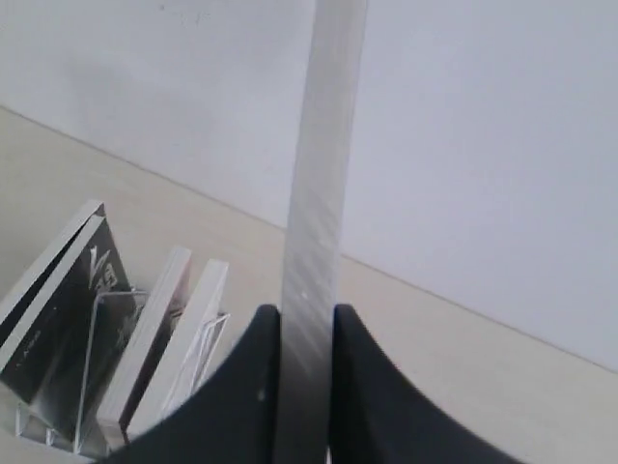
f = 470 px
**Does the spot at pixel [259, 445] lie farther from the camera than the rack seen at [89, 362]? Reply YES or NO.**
NO

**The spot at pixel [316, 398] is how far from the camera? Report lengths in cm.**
I'd estimate 9.2 centimetres.

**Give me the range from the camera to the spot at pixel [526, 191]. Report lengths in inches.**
About 18.9 inches.

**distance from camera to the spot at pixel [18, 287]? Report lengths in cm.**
Somewhere near 37.1 centimetres.

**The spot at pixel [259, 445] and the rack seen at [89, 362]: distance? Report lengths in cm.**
Straight line: 48.1 centimetres.

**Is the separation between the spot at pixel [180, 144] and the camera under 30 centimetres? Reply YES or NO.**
NO

